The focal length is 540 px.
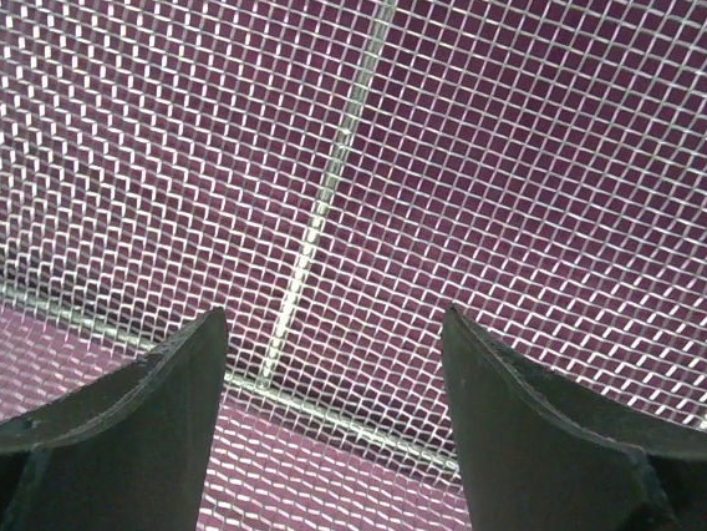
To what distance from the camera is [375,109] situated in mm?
186

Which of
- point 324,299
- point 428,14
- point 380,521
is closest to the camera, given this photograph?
point 428,14

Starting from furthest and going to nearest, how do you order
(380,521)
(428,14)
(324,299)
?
(380,521) → (324,299) → (428,14)

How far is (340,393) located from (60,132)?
0.15 metres

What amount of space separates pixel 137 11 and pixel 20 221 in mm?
96

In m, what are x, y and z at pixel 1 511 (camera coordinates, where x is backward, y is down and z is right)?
(-0.050, 0.024, -0.034)

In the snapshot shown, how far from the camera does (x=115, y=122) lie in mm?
197

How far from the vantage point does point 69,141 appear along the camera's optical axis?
201 millimetres

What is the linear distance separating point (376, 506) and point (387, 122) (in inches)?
6.06

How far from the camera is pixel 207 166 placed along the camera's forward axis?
198 millimetres

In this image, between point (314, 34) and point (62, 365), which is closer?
point (314, 34)

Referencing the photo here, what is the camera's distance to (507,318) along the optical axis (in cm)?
19.8

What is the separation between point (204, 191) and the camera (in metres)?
0.20

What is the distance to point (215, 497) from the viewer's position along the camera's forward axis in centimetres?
23.1

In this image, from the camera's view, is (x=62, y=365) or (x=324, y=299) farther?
(x=62, y=365)

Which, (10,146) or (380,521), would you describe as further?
(380,521)

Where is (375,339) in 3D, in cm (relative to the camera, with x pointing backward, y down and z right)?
(-20.6, 2.8, 0.8)

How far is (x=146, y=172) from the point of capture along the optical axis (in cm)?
20.0

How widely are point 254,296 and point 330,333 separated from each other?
33 mm

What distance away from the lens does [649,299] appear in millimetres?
190

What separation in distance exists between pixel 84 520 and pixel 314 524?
183 millimetres

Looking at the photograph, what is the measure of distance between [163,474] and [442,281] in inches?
4.98

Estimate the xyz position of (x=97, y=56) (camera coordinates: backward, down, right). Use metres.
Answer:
(-0.192, -0.076, -0.094)
